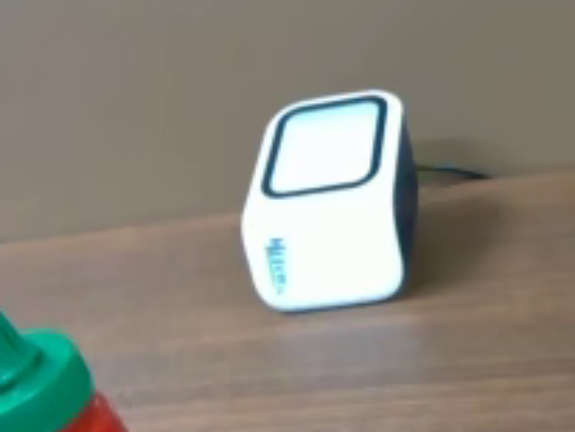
The 3D distance between the surface at column 441, row 46 and the surface at column 99, row 430 comes to 417 millimeters.
The range from the camera to the surface at column 206, row 110 is 669 millimeters.
Between the surface at column 99, row 430 and the surface at column 116, row 197, the greater distance from the camera belongs to the surface at column 116, row 197.
The surface at column 523, row 197 has a depth from the camera of 582 millimeters.
The direct distance between the surface at column 523, row 197 and the surface at column 206, row 110 works out to 233 millimeters.
The surface at column 43, row 256 sits 725 millimeters from the camera.
